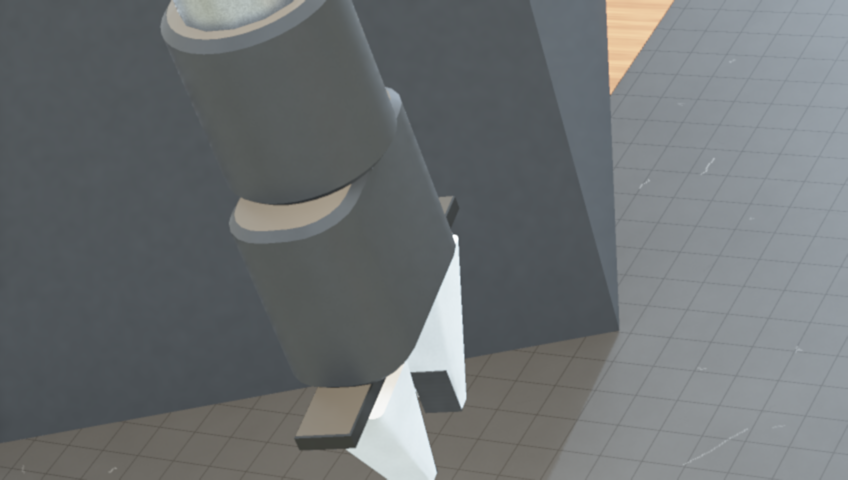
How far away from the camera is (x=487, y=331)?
115.5 cm

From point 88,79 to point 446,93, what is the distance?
0.142 m

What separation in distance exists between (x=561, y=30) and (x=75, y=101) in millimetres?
207

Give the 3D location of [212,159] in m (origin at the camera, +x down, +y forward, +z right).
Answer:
(-0.033, 1.108, -0.086)

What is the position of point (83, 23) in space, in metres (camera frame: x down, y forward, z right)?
(-0.085, 1.072, -0.133)

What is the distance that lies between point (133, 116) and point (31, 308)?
0.360 feet

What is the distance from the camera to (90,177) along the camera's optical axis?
1115mm

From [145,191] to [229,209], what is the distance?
0.035m

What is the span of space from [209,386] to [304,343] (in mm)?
362

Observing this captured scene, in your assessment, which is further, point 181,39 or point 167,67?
point 167,67

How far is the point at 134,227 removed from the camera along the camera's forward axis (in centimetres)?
112.9

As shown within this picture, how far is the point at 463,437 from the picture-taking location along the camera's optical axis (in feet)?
3.685

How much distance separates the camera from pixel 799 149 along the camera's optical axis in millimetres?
1226

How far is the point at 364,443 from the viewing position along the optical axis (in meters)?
0.846

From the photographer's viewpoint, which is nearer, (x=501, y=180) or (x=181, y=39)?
(x=181, y=39)

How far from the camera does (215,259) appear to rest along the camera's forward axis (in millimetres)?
1138

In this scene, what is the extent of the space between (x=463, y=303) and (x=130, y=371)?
148 millimetres

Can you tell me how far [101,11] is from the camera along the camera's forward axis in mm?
1068

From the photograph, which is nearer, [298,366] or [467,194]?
[298,366]

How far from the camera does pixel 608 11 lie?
1.361 m

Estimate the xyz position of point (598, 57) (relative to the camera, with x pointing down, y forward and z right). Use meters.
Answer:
(-0.085, 1.279, 0.081)
